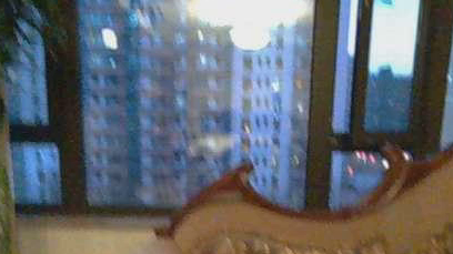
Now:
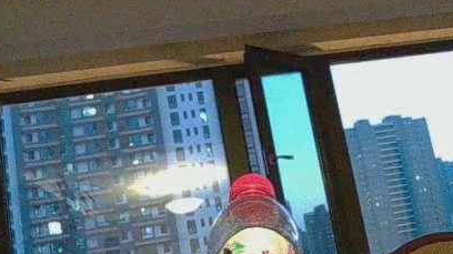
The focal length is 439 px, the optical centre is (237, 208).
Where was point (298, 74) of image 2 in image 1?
out of view
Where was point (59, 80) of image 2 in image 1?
out of view
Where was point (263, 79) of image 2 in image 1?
out of view
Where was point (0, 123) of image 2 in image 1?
out of view
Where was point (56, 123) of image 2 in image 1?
out of view
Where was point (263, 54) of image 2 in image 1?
out of view
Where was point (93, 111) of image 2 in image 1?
out of view
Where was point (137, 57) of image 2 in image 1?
out of view
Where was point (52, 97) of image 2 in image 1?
out of view
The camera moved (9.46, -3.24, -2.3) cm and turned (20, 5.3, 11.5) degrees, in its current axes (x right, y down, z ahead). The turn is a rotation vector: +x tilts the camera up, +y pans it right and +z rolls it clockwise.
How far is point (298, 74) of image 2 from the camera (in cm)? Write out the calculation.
Same point in image 1: out of view, so can't triangulate
Depth by eye ≈ 236.5 cm
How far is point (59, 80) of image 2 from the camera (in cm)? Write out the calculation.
Same point in image 1: out of view, so can't triangulate
Depth by eye ≈ 218.0 cm
